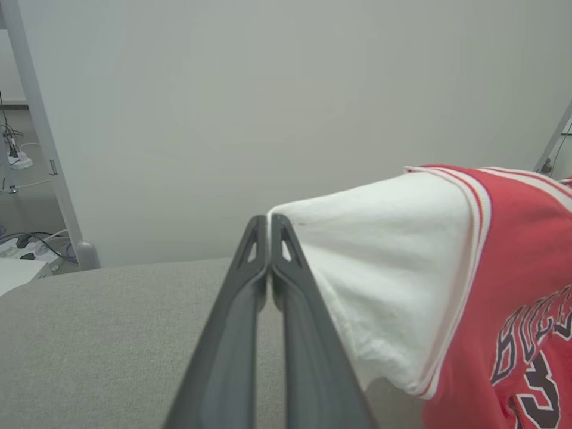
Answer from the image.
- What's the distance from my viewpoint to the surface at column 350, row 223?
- 130 mm
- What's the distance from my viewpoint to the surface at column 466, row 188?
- 158 mm
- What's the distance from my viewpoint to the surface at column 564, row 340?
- 298 mm
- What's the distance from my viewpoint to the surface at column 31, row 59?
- 437 mm
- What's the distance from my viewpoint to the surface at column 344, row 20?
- 524 mm
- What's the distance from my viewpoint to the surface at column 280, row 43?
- 520 mm
